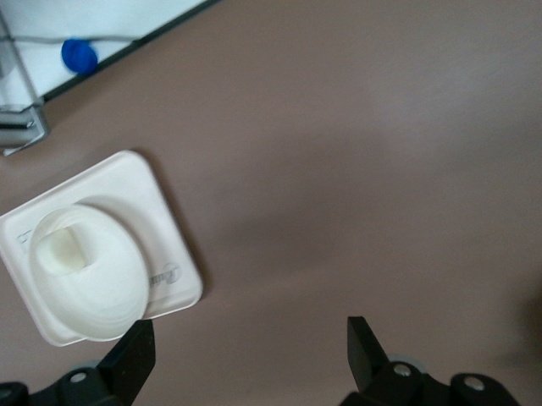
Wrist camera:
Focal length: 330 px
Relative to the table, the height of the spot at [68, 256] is 2.1 cm.
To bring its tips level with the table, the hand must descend 22.7 cm.
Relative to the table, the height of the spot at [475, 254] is 0.0 cm.
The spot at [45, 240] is 2.9 cm above the table.
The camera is 36.6 cm above the table.
